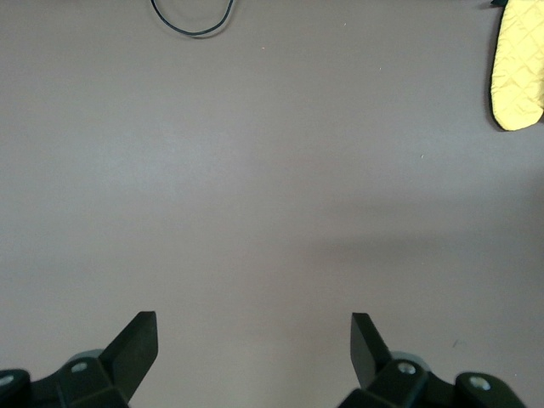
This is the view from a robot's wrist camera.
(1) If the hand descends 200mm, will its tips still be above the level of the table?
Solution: Yes.
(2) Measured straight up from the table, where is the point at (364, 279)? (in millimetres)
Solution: 0mm.
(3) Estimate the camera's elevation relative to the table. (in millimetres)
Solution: 628mm.
